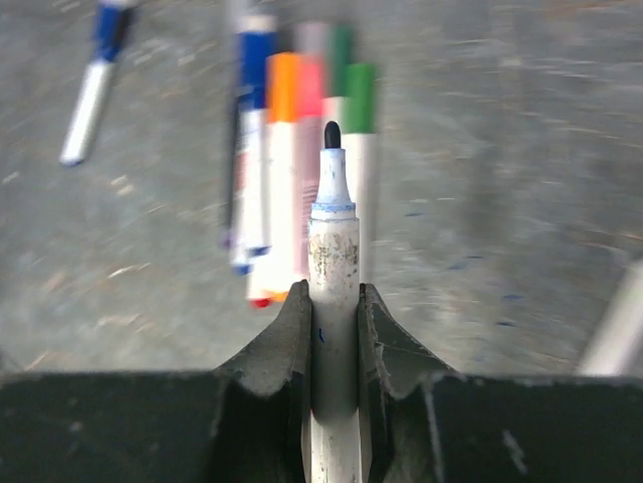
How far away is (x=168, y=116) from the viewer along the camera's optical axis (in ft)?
0.822

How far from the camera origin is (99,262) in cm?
30.2

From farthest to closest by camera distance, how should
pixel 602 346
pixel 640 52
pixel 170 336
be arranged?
pixel 170 336
pixel 602 346
pixel 640 52

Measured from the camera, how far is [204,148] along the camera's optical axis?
245mm

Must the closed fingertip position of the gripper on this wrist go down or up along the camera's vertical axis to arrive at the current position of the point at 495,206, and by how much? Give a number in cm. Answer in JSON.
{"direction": "up", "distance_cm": 3.2}

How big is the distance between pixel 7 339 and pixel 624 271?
43.8 cm

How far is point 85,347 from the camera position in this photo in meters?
0.329

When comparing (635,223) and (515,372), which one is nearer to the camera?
(635,223)

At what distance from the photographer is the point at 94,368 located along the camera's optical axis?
13.00 inches

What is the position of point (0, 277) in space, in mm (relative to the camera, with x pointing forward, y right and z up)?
(355, -254, -28)

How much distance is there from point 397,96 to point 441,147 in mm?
31

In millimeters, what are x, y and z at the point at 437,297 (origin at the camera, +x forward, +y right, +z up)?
(207, 56, -27)

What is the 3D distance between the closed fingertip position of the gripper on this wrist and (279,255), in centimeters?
7.9

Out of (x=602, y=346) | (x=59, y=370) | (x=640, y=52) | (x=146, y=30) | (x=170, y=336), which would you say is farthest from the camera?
(x=59, y=370)

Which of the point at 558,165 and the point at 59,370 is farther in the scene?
the point at 59,370

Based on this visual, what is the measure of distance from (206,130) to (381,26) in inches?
4.27

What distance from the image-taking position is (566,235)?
0.177 metres

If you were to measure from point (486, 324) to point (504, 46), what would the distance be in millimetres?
121

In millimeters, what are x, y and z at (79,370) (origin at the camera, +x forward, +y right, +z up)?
(338, -184, -99)

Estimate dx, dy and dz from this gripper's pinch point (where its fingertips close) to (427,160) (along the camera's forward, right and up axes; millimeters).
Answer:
(46, 42, 54)

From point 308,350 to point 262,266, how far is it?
0.457ft

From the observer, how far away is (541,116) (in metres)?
0.172

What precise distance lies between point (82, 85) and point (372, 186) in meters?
0.195

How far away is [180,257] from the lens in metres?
0.270

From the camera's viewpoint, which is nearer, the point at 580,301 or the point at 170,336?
the point at 580,301

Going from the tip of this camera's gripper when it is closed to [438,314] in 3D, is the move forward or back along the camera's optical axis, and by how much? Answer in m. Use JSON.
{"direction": "forward", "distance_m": 0.059}

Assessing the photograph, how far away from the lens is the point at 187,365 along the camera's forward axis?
0.946ft
